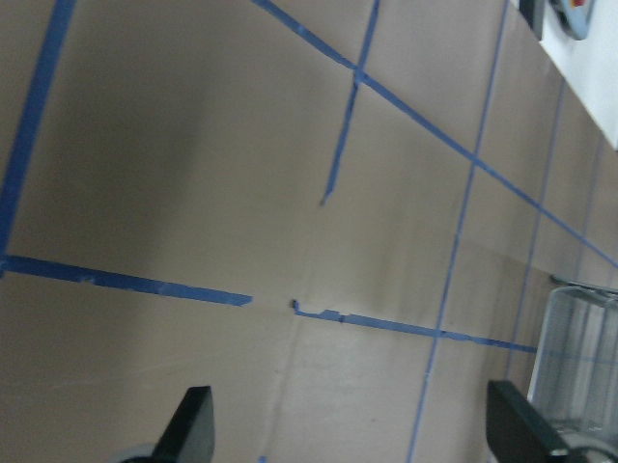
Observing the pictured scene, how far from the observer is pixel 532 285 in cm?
77.0

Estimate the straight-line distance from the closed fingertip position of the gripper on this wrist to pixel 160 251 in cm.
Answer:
20.8

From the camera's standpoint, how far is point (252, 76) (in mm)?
357

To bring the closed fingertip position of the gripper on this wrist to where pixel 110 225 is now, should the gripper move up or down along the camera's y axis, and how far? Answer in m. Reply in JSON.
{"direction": "up", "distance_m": 0.063}

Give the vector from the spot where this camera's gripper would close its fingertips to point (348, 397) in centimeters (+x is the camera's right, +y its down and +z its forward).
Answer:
(2.7, 12.0, 32.1)

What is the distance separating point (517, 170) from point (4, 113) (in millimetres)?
649

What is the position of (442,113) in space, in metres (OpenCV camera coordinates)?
(0.157, -0.144, 0.536)

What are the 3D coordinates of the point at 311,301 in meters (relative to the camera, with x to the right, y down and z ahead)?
(0.000, 0.065, 0.429)

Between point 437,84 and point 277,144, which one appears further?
point 437,84

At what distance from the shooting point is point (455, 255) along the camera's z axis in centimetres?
59.3

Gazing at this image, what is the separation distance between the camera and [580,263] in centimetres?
91.7

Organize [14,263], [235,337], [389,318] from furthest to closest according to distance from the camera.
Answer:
[389,318]
[235,337]
[14,263]

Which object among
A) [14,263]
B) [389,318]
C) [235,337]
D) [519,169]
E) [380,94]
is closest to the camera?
[14,263]

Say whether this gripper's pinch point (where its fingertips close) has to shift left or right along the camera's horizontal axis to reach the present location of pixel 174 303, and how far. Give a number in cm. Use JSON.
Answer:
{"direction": "left", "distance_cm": 11.5}

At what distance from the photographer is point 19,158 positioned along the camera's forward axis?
260 millimetres

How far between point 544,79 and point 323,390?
59.1 centimetres

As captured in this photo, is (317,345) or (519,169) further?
(519,169)

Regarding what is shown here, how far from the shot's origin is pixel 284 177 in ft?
1.280

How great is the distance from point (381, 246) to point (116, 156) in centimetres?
29.0

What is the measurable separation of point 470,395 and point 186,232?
1.730ft

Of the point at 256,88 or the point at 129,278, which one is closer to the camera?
the point at 129,278

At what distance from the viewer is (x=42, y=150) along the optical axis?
26.7 cm

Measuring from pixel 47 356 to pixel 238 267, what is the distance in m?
0.146

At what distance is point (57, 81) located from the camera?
26.8 cm

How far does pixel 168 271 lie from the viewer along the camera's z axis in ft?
1.081

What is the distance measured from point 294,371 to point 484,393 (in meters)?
0.409

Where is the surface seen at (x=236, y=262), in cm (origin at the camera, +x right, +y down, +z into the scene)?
(-6.2, 2.4, 36.8)
